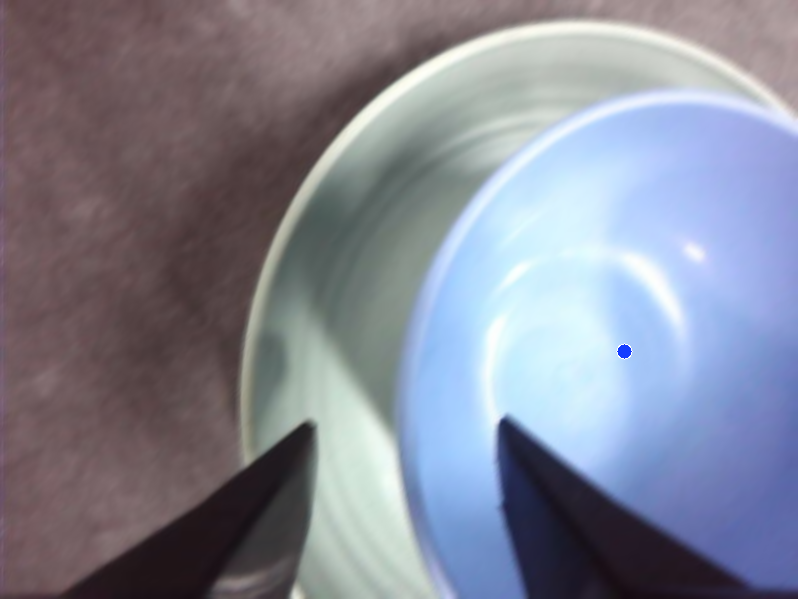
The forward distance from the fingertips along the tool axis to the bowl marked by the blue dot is 54 millimeters.
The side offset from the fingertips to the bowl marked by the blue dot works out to 66 millimeters to the right.
